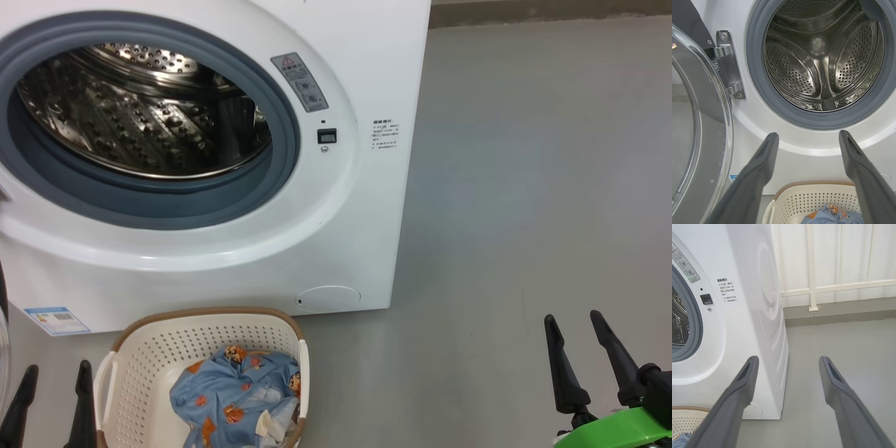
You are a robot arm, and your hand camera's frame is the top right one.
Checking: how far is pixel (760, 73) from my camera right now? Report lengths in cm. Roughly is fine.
35 centimetres, roughly.
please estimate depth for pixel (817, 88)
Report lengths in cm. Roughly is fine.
Its depth is about 72 centimetres.
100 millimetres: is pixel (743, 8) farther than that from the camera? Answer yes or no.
yes
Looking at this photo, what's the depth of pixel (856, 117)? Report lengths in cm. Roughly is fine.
The depth is 37 centimetres.
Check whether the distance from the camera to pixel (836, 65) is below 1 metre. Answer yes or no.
yes
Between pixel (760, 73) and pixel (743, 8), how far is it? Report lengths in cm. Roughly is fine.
Best guess: 12 centimetres.
